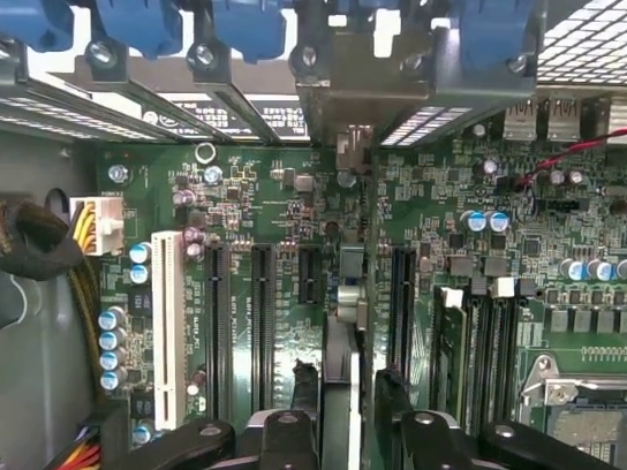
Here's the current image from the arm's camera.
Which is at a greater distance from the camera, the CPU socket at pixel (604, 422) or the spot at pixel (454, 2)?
the CPU socket at pixel (604, 422)
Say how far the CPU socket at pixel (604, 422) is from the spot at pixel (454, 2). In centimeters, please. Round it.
21 cm
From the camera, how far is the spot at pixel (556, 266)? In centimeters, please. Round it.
20 cm
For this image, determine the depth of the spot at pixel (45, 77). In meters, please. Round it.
0.10 m
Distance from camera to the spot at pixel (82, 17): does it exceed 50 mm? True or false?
true
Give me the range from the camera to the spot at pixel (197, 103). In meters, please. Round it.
0.12 m
